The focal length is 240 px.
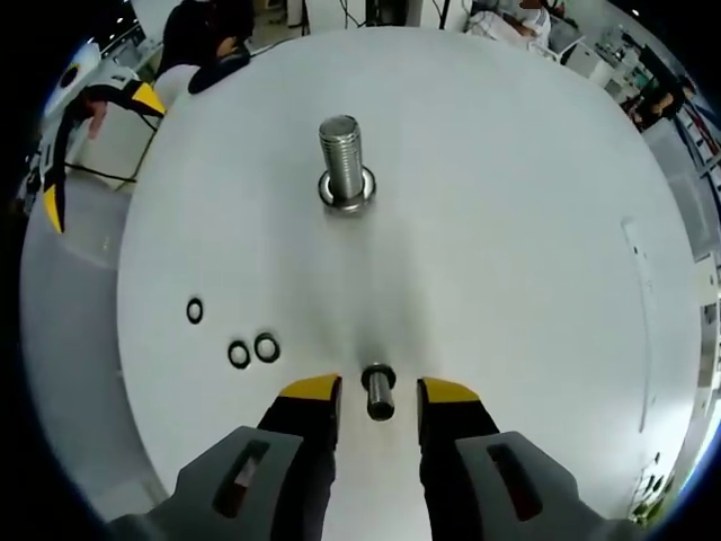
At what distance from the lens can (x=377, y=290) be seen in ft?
0.469

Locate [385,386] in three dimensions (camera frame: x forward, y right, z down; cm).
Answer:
(11.0, 0.8, 5.5)

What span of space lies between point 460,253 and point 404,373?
0.083 meters

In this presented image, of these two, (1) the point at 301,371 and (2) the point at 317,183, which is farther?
(2) the point at 317,183

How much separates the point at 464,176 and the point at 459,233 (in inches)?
2.00

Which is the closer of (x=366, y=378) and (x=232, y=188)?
(x=366, y=378)

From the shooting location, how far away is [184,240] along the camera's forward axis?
0.504 feet

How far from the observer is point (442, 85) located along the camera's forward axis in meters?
0.193

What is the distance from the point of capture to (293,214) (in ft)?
0.509

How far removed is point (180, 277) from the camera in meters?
0.146

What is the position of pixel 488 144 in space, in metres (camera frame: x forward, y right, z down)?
(0.171, 0.106, -0.117)

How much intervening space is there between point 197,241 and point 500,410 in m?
0.252

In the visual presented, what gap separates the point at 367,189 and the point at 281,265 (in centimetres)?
7.2

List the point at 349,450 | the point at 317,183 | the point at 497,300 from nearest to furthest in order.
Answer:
the point at 349,450 → the point at 497,300 → the point at 317,183

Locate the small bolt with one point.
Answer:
(380,395)

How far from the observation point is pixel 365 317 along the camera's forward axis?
0.139 metres

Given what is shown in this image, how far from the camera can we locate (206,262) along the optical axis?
0.149 meters

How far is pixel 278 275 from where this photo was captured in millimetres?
146
